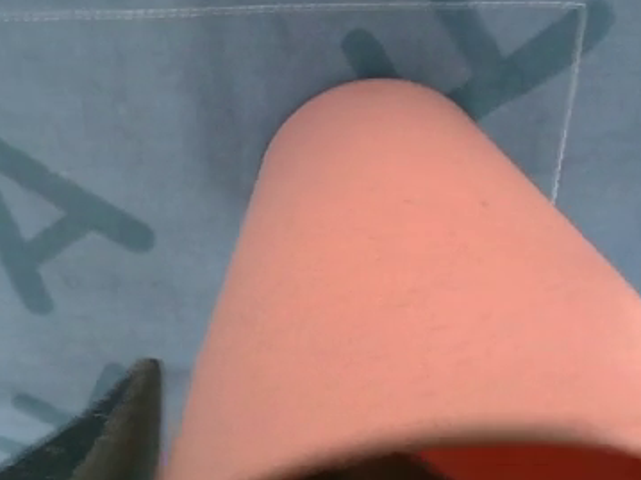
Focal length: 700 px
fingertips → the peach-coloured cup seen at (550,400) - 0.091 metres.
